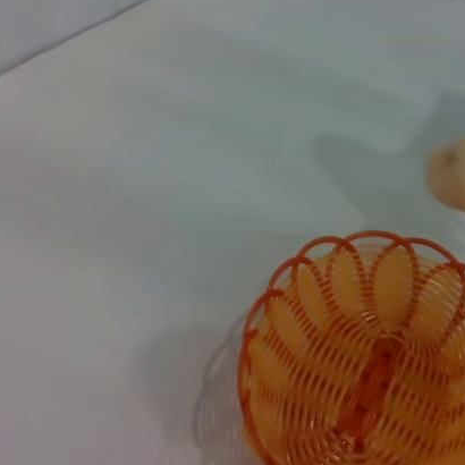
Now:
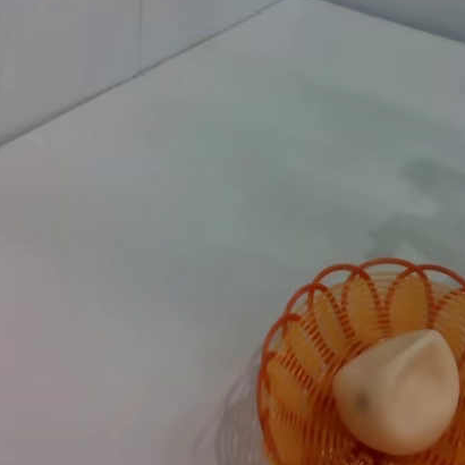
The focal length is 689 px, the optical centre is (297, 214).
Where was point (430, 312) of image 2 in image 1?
[415, 286]
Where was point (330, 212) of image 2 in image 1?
[314, 174]
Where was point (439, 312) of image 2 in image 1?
[424, 286]
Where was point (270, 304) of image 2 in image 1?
[251, 272]
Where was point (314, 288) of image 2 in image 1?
[299, 262]
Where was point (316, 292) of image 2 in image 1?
[301, 265]
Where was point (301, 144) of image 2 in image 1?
[285, 99]
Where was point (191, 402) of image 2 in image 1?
[168, 375]
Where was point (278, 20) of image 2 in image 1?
out of view
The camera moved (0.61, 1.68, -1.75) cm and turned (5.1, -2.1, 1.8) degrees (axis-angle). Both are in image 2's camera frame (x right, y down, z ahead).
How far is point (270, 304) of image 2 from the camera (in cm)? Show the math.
Match in image 1: (251, 272)
Lens distortion: small
With the camera's turn undone = (251, 272) rotated by (-5.1, 2.1, -1.8) degrees = (279, 335)
Disparity in y = 335 - 304 = 31 px
Pixels from centre = 335 - 214 = 121 px
Depth = (focal length * move down - pixels from centre * move ahead) / disparity = (689 * 1.68 - 121 * (-1.75)) / 31 = (1157.52 - (-211.75)) / 31 = 1369.27 / 31 = 44.2 cm
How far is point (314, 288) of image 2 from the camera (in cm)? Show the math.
Match in image 1: (299, 262)
Lens distortion: small
With the camera's turn undone = (299, 262) rotated by (-5.1, 2.1, -1.8) degrees = (327, 324)
Disparity in y = 324 - 288 = 36 px
Pixels from centre = 324 - 214 = 110 px
Depth = (focal length * move down - pixels from centre * move ahead) / disparity = (689 * 1.68 - 110 * (-1.75)) / 36 = (1157.52 - (-192.5)) / 36 = 1350.02 / 36 = 37.5 cm
